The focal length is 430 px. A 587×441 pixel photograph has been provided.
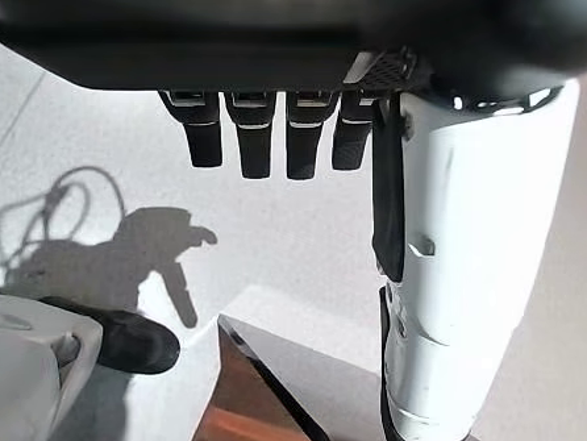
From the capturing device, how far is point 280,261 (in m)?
0.636

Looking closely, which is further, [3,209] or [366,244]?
[366,244]

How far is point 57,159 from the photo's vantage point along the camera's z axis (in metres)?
0.539

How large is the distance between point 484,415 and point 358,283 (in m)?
0.307

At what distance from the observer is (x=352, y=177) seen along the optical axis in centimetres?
72.0

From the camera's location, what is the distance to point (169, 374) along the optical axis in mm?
545

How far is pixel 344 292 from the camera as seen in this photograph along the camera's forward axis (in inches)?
26.20

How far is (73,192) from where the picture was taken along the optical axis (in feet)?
1.771

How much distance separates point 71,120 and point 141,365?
0.328 m

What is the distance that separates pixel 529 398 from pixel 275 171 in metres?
0.588

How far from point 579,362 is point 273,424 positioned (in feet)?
2.023

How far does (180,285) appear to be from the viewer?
0.572 metres

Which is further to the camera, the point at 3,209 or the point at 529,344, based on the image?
the point at 529,344

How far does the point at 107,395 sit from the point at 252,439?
0.189 meters

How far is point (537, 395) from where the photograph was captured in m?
0.769

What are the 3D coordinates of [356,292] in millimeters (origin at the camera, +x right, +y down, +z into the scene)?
(98, 113, 674)

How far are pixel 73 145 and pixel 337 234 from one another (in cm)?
40.2

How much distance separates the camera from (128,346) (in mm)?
505

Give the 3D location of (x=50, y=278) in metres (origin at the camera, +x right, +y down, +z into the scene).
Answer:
(-0.292, 0.070, 0.512)

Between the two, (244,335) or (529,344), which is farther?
(529,344)

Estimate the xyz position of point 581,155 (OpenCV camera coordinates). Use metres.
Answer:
(0.635, -0.143, 0.954)
